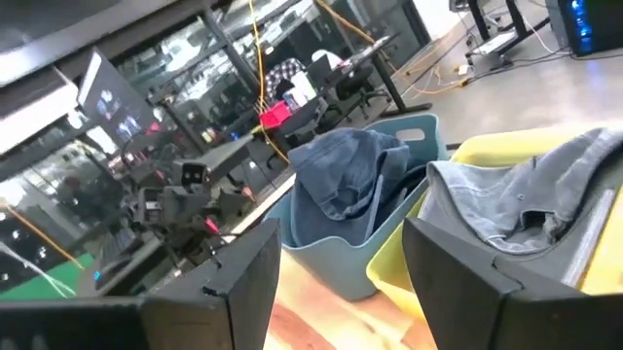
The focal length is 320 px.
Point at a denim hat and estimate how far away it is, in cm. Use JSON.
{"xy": [348, 165], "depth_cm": 47.8}
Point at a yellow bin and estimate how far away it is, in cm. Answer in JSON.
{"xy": [496, 150], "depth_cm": 41.8}
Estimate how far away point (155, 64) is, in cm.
308.6
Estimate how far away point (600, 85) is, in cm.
179.6
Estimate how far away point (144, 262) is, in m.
0.95
